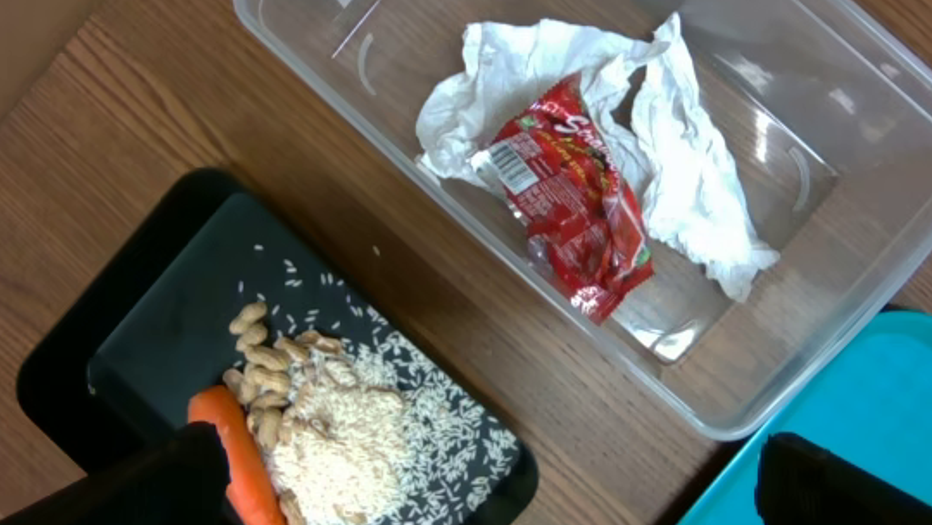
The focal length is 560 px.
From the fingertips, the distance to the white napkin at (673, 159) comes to 259 millimeters.
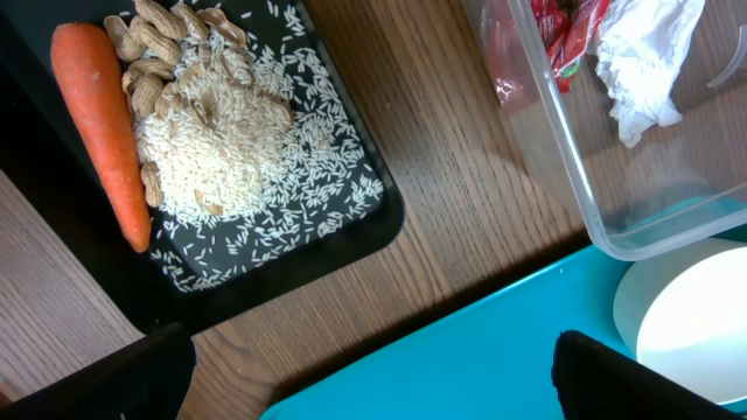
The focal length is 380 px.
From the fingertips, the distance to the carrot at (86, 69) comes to 214 millimeters.
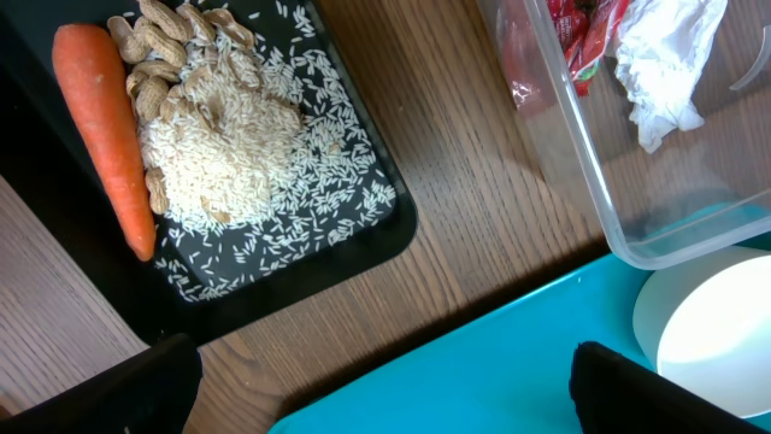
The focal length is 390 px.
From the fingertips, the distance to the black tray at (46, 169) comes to 243 millimeters.
